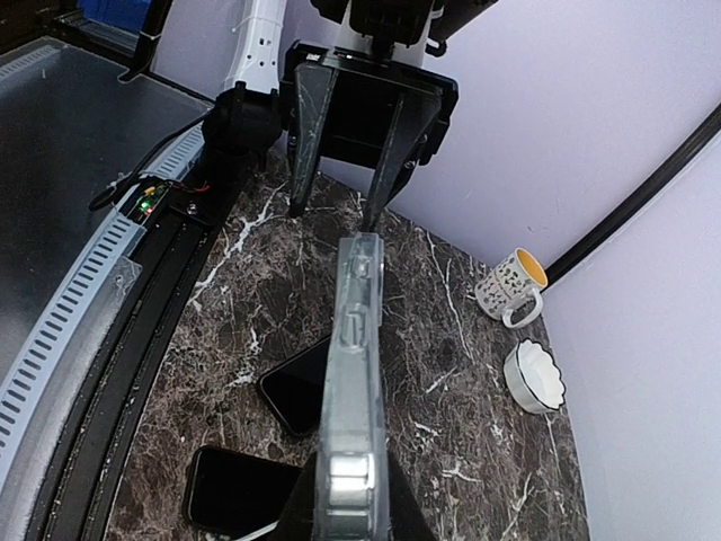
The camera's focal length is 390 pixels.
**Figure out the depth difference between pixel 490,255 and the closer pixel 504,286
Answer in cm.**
23.3

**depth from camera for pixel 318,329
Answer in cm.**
45.9

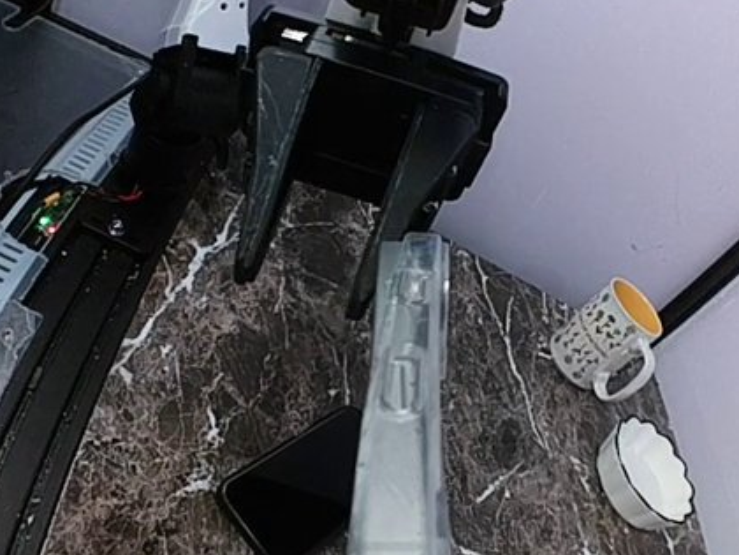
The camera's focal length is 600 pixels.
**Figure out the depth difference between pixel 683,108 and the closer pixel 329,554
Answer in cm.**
29.8

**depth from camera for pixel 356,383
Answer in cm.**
51.5

